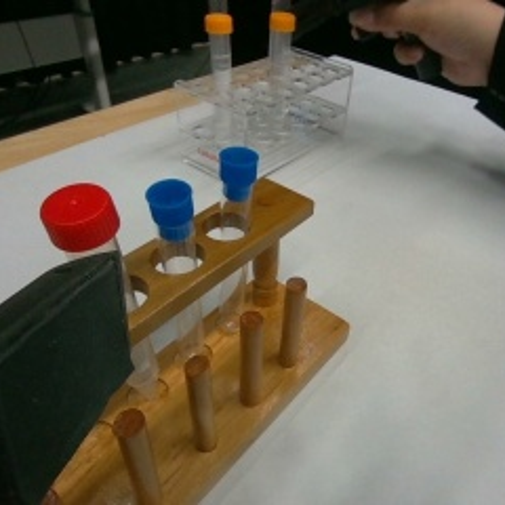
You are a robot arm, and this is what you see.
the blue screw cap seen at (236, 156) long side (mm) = 22
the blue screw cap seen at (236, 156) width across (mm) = 15
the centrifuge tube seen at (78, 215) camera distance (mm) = 135
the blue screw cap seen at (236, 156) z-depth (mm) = 190
